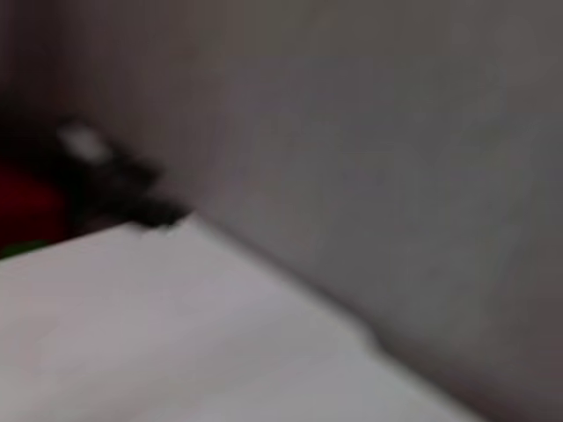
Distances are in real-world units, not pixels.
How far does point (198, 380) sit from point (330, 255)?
18.4 cm

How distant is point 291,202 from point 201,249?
0.16 meters

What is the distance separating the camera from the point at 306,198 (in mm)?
563

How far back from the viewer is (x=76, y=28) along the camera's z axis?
74.6 cm

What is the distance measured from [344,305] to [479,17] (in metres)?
0.31

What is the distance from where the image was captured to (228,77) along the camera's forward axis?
59.0cm

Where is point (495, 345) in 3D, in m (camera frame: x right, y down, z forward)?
(0.181, 0.116, 0.468)

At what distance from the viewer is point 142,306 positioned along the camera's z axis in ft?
1.84

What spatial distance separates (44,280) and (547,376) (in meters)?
0.51

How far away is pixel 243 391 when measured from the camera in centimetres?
46.8

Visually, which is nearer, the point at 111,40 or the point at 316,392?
the point at 316,392

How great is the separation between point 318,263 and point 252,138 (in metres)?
0.16

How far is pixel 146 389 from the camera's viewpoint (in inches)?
18.10

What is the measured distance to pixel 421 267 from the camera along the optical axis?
1.623 ft

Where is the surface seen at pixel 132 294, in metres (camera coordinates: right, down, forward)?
(-0.167, 0.089, 0.578)

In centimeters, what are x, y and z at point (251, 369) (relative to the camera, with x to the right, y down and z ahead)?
(-3.4, 14.6, 49.5)

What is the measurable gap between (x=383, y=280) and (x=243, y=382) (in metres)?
0.17

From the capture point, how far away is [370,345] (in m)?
0.55

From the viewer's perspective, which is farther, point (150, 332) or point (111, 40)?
point (111, 40)

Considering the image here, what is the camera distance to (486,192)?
0.44 m
